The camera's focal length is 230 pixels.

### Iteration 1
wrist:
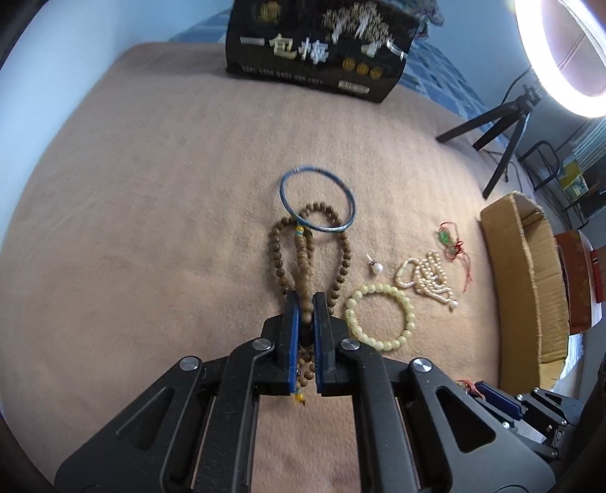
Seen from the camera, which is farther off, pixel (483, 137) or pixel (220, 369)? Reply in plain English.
Comparing pixel (483, 137) with pixel (220, 369), the object at greater depth is pixel (483, 137).
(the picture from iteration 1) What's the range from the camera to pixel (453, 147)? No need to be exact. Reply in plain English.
The camera is separated from pixel (453, 147) by 12 inches.
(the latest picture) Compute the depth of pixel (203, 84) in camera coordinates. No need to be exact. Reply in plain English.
The range from the camera to pixel (203, 84) is 9 inches.

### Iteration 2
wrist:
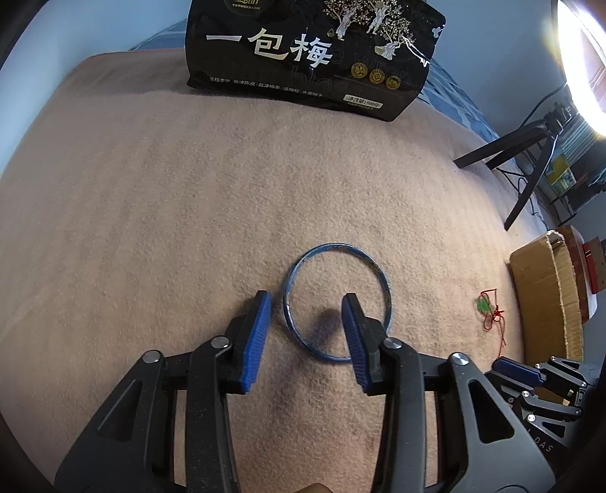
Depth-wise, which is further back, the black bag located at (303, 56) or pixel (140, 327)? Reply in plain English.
Between the black bag located at (303, 56) and pixel (140, 327), the more distant from the lens is the black bag located at (303, 56).
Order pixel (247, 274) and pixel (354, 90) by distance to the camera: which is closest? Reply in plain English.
Between pixel (354, 90) and pixel (247, 274), the nearer to the camera turns out to be pixel (247, 274).
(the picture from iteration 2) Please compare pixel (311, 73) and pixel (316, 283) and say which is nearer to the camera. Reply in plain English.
In the comparison between pixel (311, 73) and pixel (316, 283), the closer to the camera is pixel (316, 283).
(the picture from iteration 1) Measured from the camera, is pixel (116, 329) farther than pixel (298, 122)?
No.

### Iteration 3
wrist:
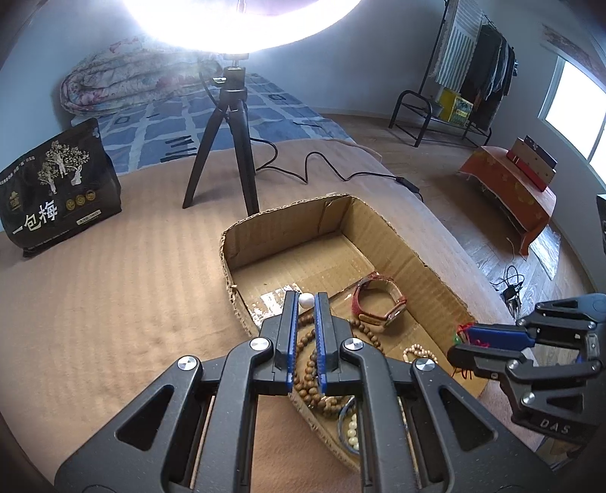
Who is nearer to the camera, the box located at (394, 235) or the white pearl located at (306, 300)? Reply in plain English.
Looking at the box located at (394, 235) and the white pearl located at (306, 300), the camera sits closer to the white pearl.
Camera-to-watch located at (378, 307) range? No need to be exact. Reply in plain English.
The watch located at (378, 307) lies at roughly 10 inches from the camera.
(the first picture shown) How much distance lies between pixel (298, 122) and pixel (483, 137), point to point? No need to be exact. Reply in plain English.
The 3D distance between pixel (298, 122) and pixel (483, 137) comes to 14 inches.
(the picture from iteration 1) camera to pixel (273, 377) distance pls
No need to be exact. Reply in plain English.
Seen from the camera, pixel (273, 377) lies at a depth of 3 inches.
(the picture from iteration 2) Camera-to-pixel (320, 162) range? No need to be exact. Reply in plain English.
Pixel (320, 162) appears at a camera distance of 7 inches.
